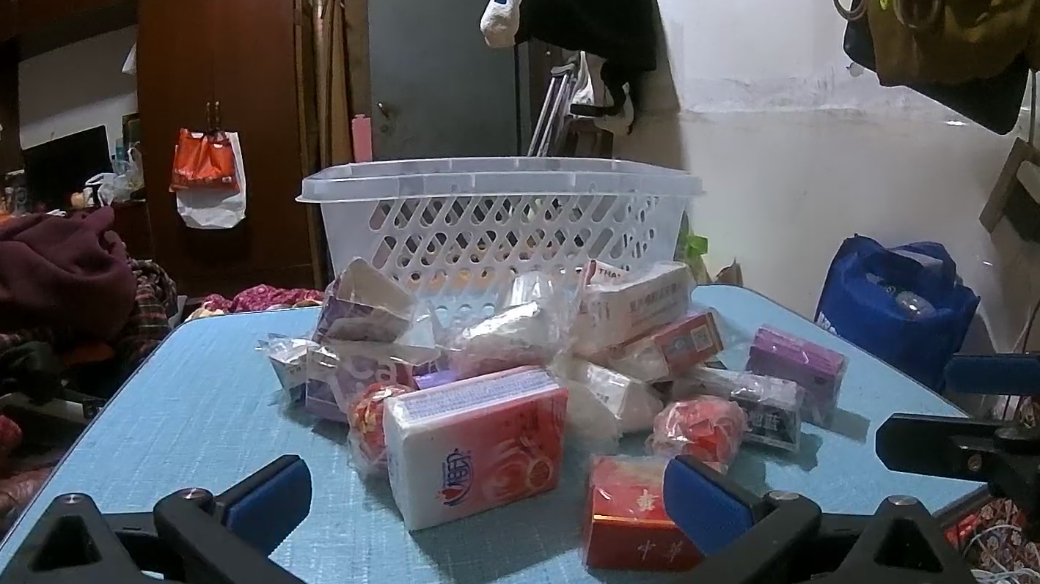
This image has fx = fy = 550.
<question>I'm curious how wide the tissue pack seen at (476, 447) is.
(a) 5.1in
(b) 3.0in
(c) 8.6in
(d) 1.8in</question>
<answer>b</answer>
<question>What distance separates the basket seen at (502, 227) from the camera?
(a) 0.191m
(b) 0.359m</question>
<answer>b</answer>
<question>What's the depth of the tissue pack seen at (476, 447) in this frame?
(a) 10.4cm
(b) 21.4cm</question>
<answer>b</answer>
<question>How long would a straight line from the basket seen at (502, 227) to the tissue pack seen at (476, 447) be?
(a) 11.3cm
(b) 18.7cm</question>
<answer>b</answer>
